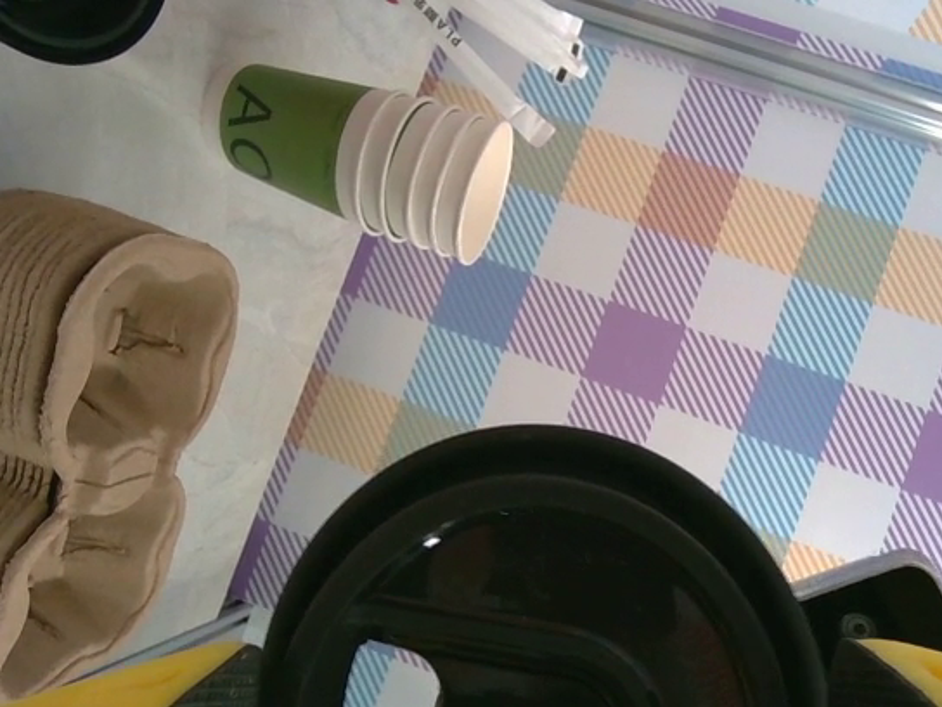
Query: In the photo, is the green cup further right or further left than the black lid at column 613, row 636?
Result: left
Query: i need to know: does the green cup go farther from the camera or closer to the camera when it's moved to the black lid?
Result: closer
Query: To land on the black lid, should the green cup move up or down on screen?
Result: down
